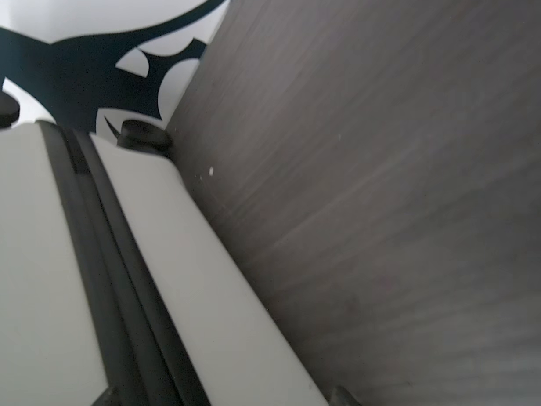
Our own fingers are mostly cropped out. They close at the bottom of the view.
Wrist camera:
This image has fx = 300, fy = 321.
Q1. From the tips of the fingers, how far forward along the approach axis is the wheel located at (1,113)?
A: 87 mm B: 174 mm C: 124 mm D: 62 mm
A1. B

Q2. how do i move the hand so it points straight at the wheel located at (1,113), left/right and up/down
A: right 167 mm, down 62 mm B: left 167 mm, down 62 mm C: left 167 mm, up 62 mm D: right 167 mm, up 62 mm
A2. C

